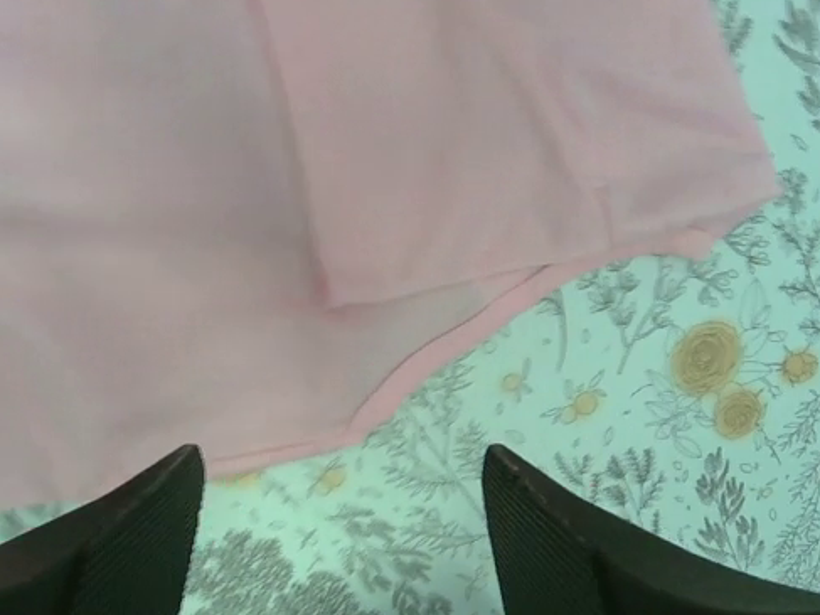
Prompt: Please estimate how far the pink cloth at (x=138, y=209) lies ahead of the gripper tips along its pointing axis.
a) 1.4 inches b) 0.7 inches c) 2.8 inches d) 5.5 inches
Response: d)

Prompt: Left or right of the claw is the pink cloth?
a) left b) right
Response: a)

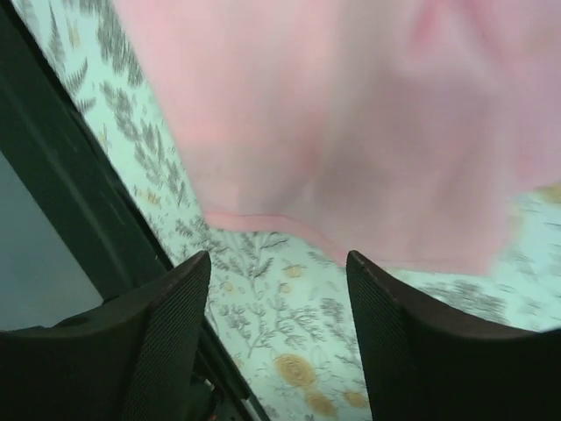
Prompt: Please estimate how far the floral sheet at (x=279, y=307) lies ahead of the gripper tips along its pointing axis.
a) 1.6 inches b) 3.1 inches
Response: a)

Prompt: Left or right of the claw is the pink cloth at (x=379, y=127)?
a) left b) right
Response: b)

